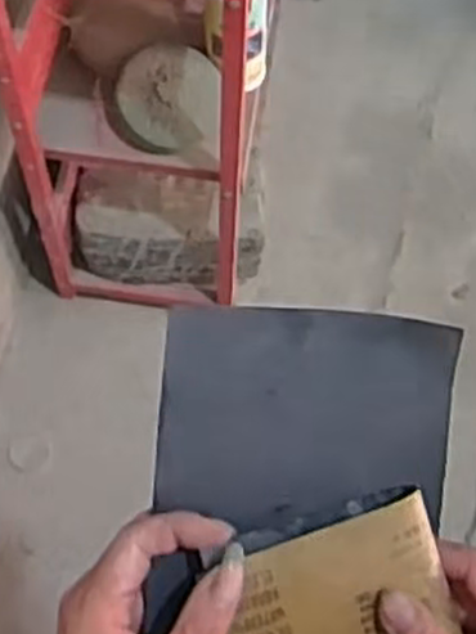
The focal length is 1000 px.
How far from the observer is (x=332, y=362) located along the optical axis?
0.48m

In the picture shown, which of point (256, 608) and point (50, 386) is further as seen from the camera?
point (50, 386)

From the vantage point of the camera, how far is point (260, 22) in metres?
1.22

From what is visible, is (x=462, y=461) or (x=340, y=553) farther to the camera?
(x=462, y=461)

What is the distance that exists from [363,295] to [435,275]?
12.7 centimetres

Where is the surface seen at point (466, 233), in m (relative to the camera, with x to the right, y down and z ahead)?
(0.398, -0.148, 1.760)

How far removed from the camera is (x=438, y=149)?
1823 millimetres

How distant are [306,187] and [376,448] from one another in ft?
4.38

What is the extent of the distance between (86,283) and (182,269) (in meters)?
0.17

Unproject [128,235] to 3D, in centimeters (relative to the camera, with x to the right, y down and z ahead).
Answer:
(-16.8, -12.5, 153.0)

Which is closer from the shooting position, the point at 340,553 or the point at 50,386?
the point at 340,553

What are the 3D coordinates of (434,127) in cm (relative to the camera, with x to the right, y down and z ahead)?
(36.3, -35.1, 184.1)

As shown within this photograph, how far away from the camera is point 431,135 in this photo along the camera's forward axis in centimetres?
183.4

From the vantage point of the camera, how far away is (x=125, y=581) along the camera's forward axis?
0.46 meters

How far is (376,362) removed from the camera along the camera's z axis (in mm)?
483

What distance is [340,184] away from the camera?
1.80m

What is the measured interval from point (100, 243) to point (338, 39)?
71.6 cm

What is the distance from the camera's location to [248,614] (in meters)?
0.47

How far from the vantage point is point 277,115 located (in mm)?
1826

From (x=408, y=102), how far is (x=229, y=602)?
153.9 cm

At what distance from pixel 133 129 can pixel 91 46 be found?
0.15 meters
